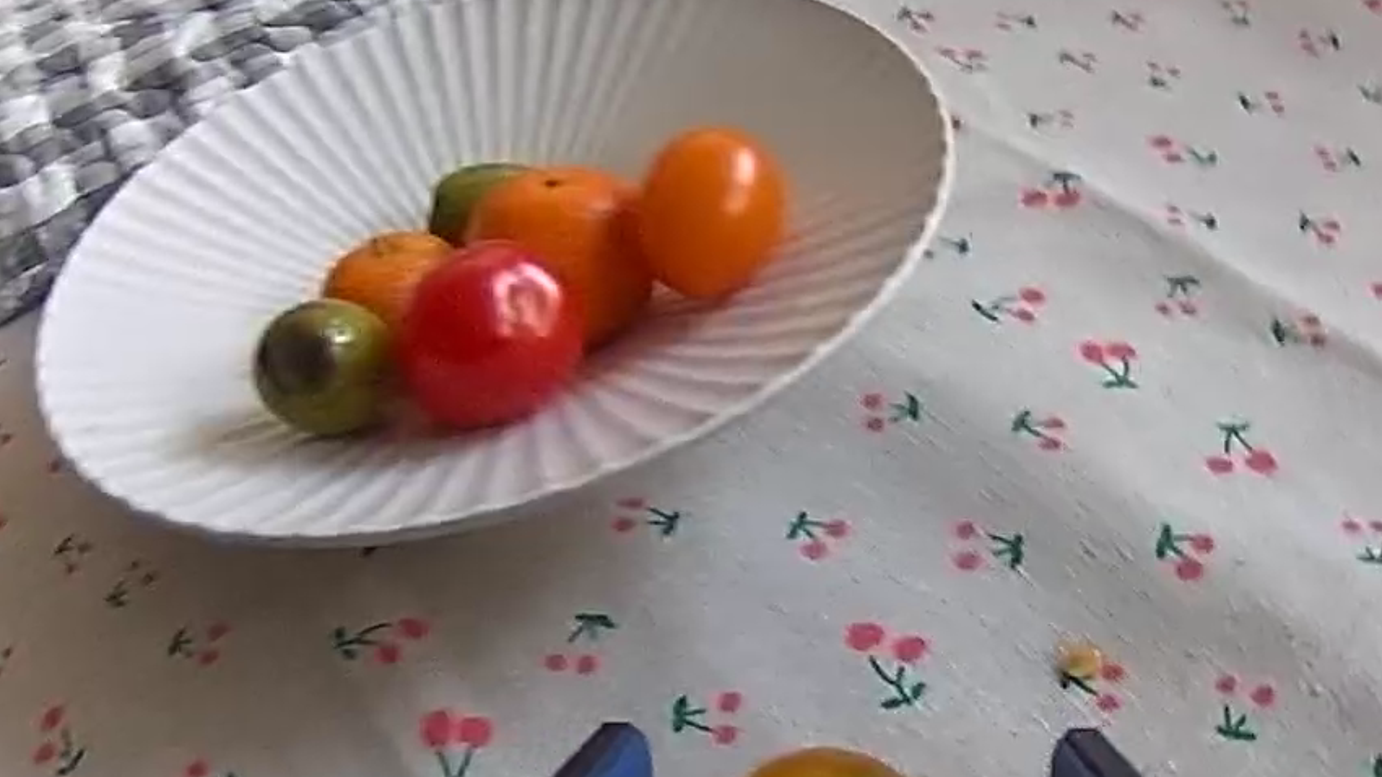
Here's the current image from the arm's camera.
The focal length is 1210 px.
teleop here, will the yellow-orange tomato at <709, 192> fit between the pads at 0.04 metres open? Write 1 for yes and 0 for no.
1
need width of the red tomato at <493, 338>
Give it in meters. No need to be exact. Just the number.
0.03
